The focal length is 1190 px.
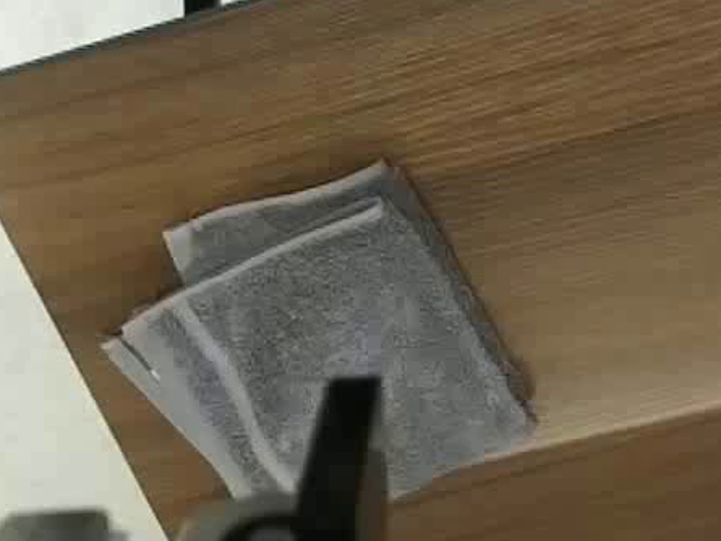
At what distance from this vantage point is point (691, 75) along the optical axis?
1.821ft

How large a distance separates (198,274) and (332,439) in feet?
1.645

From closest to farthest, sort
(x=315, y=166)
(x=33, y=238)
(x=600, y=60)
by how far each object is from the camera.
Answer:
(x=600, y=60), (x=315, y=166), (x=33, y=238)

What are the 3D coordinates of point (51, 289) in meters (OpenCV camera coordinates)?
(-0.163, 0.010, 0.661)

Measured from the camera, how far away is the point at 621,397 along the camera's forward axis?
0.643 metres

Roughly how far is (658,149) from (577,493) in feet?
0.714

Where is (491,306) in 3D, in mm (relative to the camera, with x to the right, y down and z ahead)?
(70, 19, 627)

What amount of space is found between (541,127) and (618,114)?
1.48 inches

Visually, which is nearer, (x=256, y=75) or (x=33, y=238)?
(x=256, y=75)

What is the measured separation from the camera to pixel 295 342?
0.622 meters

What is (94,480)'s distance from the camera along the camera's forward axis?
1.560 meters

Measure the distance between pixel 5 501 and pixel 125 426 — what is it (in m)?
0.971

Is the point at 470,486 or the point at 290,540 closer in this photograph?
the point at 290,540

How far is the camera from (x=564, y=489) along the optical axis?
2.227ft

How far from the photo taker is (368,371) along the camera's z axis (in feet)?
2.025

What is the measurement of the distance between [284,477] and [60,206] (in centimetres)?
18.5

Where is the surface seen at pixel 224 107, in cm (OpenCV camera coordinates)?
(-6.5, -7.9, 59.4)

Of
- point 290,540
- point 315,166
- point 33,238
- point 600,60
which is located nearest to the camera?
point 290,540

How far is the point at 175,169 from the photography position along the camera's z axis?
2.012ft

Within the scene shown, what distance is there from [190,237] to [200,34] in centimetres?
10.7

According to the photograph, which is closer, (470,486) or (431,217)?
(431,217)

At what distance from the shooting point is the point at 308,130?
0.594m

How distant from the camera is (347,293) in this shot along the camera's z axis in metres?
0.604
